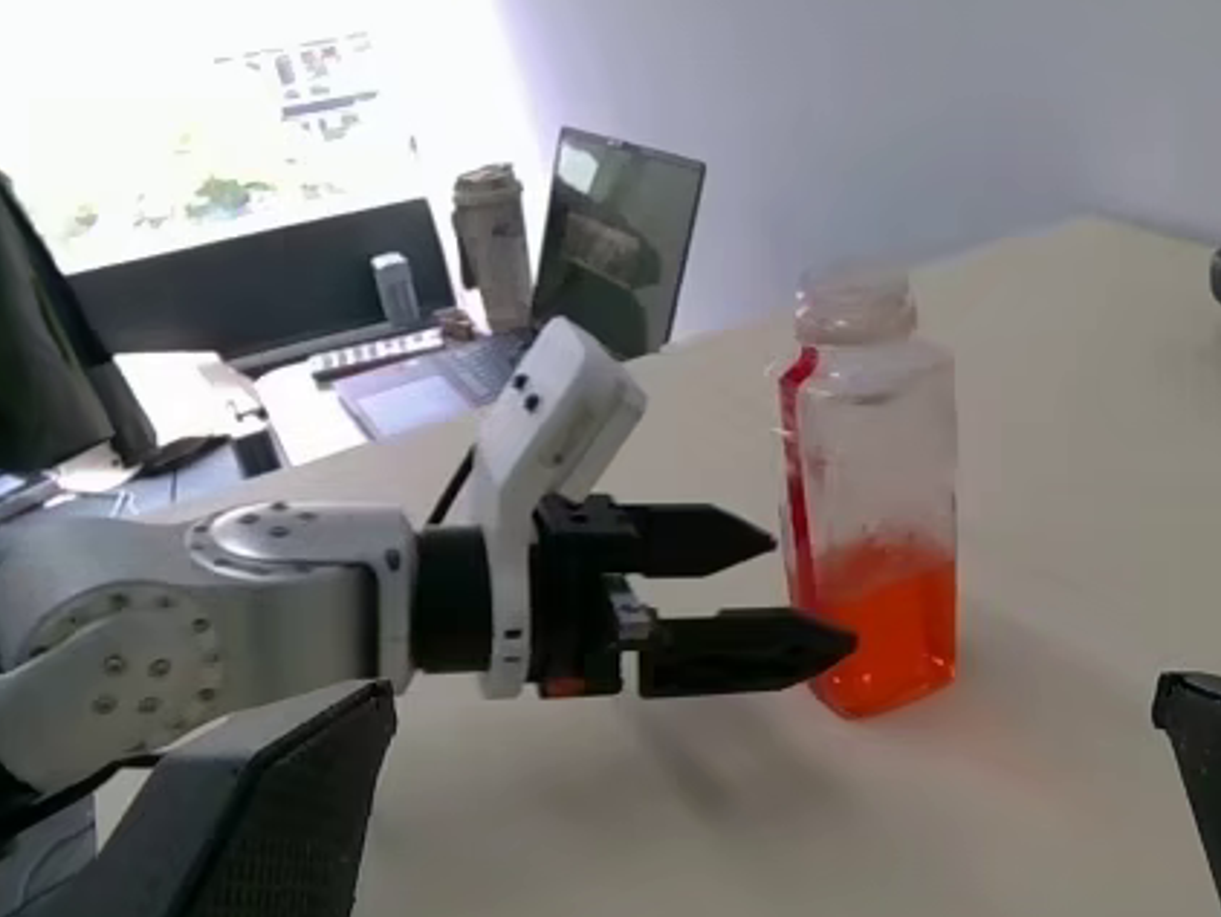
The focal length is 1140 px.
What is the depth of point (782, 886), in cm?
36.2
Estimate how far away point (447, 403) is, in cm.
103.2
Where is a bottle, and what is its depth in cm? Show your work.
Position in the image: (863, 493)
Opposite edges: (868, 276), (868, 715)
Apparent span = 715 − 276 = 439 px
True span ≈ 15.9 cm
Depth = focal length × true span ÷ apparent span = 1140 × 15.9 ÷ 439 = 41.3 cm
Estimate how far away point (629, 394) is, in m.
0.363
